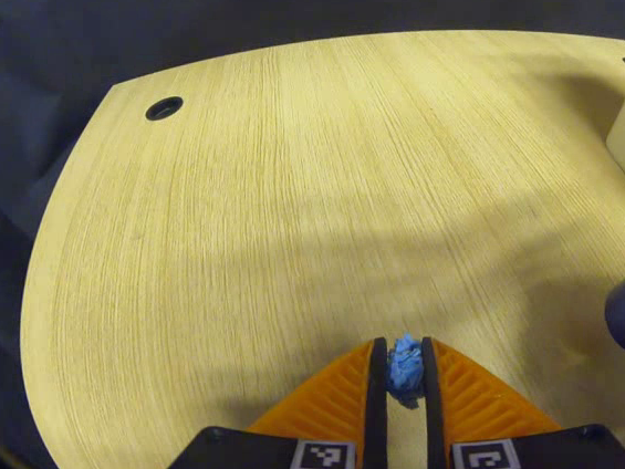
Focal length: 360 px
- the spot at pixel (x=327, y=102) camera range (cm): 38
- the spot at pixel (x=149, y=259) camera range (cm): 29
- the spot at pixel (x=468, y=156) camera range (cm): 31
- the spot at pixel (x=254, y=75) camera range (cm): 43
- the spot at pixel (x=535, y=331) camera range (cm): 21
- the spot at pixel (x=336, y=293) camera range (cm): 25
